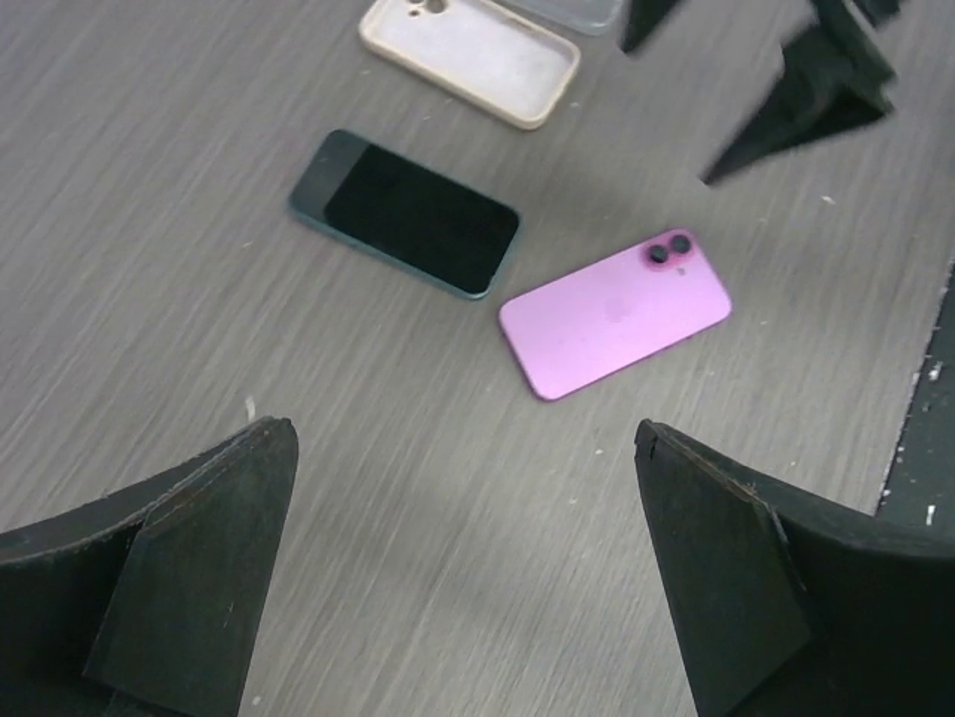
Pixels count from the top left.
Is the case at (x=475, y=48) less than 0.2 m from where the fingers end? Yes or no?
No.
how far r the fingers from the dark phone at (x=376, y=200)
Looks like 0.274 m.
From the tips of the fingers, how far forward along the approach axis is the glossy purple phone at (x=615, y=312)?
0.184 m or so.
